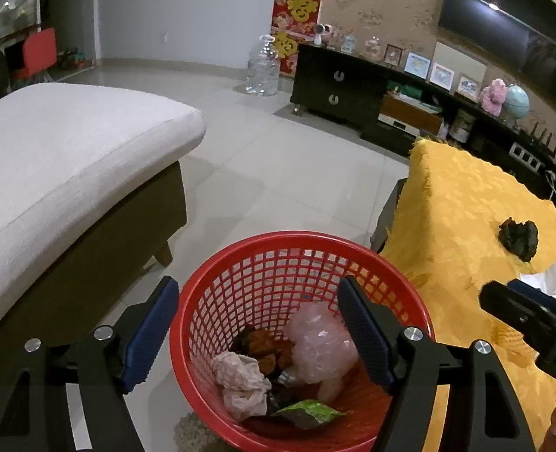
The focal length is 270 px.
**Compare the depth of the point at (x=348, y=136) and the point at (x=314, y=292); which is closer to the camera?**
the point at (x=314, y=292)

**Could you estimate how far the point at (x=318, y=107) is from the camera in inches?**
about 53.8 inches

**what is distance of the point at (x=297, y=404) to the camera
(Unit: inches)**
about 8.7 inches

